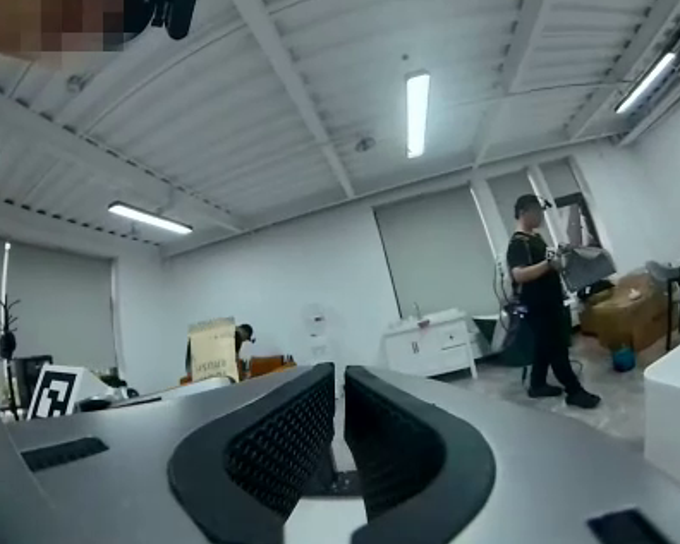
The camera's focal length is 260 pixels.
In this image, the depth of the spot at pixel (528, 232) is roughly 1.68m.
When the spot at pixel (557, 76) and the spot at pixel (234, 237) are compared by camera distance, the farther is the spot at pixel (234, 237).
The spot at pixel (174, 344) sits 4.13m from the camera.
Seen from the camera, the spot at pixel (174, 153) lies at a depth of 2.11m.
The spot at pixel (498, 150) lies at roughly 3.07m from the camera.
